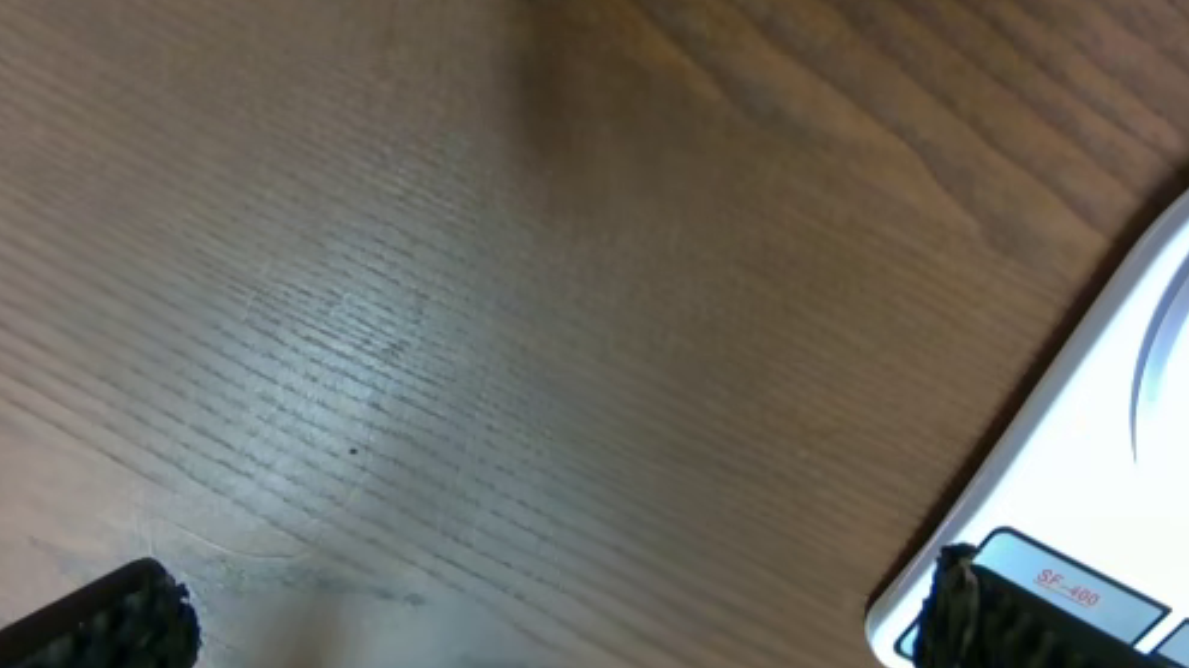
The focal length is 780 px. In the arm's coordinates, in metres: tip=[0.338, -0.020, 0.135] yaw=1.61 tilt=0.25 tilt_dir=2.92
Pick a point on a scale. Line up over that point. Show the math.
Scale: pixel (1106, 513)
Going straight down, the gripper lands at: (524, 345)
Offset right in the image ≈ 0.172 m
Offset up in the image ≈ -0.045 m
Image right, in the arm's axes = (cos(yaw), sin(yaw)) = (cos(1.61), sin(1.61)) = (-0.039, 0.999)
Image up, in the arm's axes = (-sin(yaw), cos(yaw)) = (-0.999, -0.039)
Move = offset right × image right + offset up × image up = 0.172 × (-0.039, 0.999) + (-0.045) × (-0.999, -0.039) = (0.038, 0.174) m
Goal = tip + move = (0.338, -0.020) + (0.038, 0.174) = (0.376, 0.154) m
Length of the move = √(0.038² + 0.174²) = 0.178 m
Lined up to begin with (within 0.02 m)? 0.178 ≥ 0.02, so no
